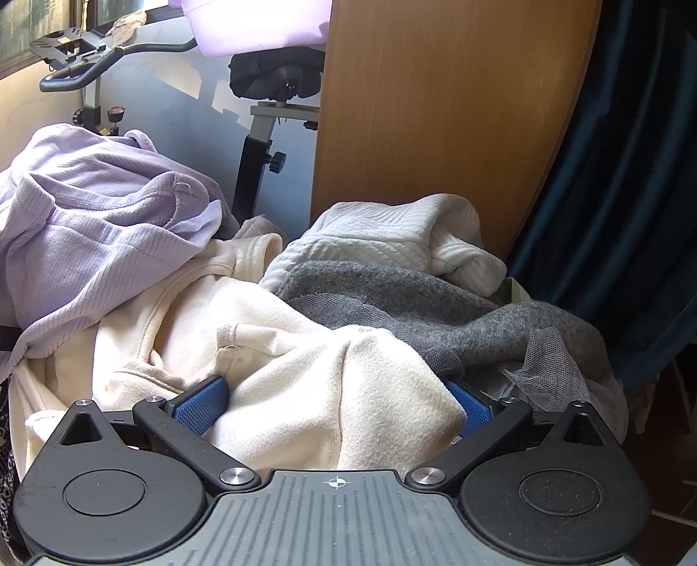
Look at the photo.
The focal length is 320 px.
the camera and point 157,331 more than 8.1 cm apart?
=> yes
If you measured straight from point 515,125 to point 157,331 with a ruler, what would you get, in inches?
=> The distance is about 16.8 in.
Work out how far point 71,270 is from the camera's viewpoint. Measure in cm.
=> Roughly 16.8 cm.
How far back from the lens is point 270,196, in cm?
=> Somewhere near 93.5 cm.
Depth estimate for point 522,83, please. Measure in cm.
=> Somewhere near 27.0 cm.
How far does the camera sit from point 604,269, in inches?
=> Approximately 11.7 in.
